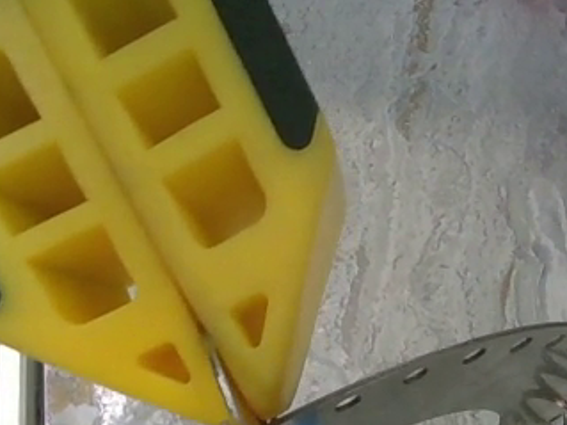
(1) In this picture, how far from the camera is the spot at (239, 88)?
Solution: ~8.3 cm
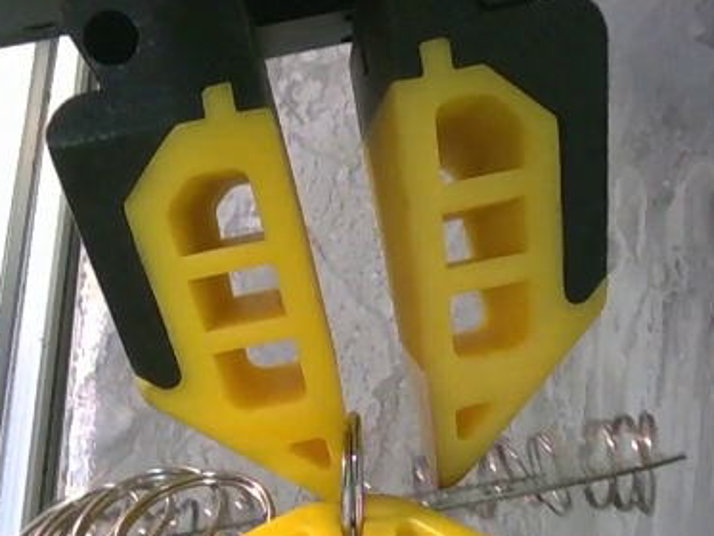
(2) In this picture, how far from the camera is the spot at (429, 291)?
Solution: ~9.8 cm
